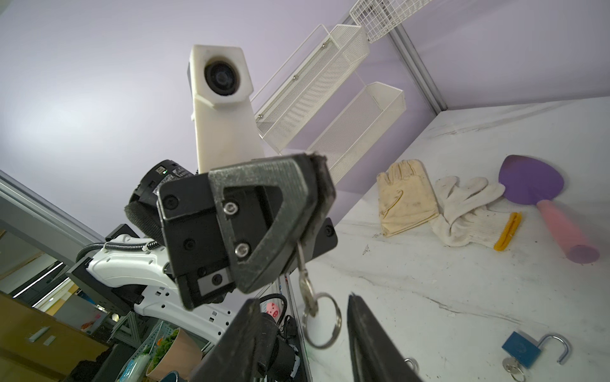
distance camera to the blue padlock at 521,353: 24.5 cm
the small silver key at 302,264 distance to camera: 9.1 cm
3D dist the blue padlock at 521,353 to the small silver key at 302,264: 33.1 cm
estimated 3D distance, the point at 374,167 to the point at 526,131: 36.3 cm
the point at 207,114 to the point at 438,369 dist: 40.4 cm
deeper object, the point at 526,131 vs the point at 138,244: the point at 526,131
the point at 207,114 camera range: 13.9 cm
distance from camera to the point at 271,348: 40.2 cm
